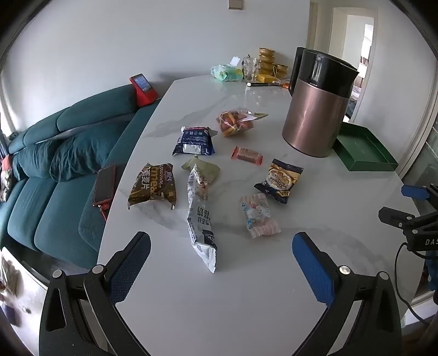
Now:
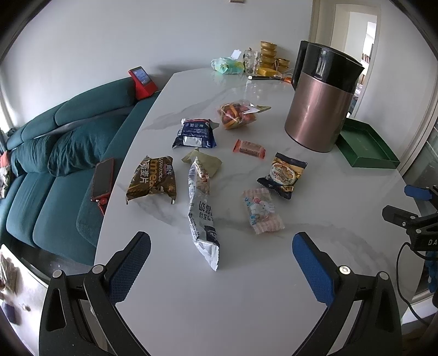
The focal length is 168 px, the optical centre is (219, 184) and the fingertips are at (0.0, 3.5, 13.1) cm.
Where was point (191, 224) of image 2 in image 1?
[190, 228]
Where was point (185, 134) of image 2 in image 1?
[184, 141]
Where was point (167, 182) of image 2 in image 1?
[167, 188]
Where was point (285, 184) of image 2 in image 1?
[281, 190]
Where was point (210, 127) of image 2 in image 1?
[209, 135]
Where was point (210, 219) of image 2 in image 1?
[208, 223]
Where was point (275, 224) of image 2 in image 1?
[271, 228]
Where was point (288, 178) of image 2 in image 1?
[285, 183]
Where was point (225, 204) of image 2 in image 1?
[222, 210]
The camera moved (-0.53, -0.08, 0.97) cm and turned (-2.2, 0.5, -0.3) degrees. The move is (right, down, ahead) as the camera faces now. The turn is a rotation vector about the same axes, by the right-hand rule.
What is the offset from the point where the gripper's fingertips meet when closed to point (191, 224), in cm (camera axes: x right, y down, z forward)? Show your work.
In image 1: (190, 228)
Lens distortion: small
With the camera's turn undone = (190, 228) rotated by (2.2, -0.5, 0.3) degrees = (189, 221)
Disparity in y = 221 - 224 = -3 px, too small to triangulate
Depth ≈ 18.6 cm
Right of the camera = (x - centre x) * depth / focal length = (191 - 219) * 18.6 / 168 = -3.1 cm
Down from the camera = (y - centre y) * depth / focal length = (224 - 184) * 18.6 / 168 = 4.4 cm
Offset = (right, down, depth) - fingertips = (-3.1, 4.4, 18.6) - (0.0, 3.5, 13.1) = (-3.1, 0.9, 5.5) cm
Would the fingertips close on that exact spot? no
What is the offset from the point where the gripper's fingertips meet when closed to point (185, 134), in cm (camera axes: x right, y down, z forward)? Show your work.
In image 1: (184, 141)
Lens distortion: small
With the camera's turn undone = (184, 141) rotated by (2.2, -0.5, 0.3) degrees = (182, 134)
Disparity in x = 182 - 185 = -3 px, too small to triangulate
Depth ≈ 30.8 cm
Right of the camera ≈ -6.7 cm
Down from the camera ≈ -9.8 cm
Offset = (right, down, depth) - fingertips = (-6.7, -9.8, 30.8) - (0.0, 3.5, 13.1) = (-6.7, -13.3, 17.7) cm
Would the fingertips close on that exact spot? no
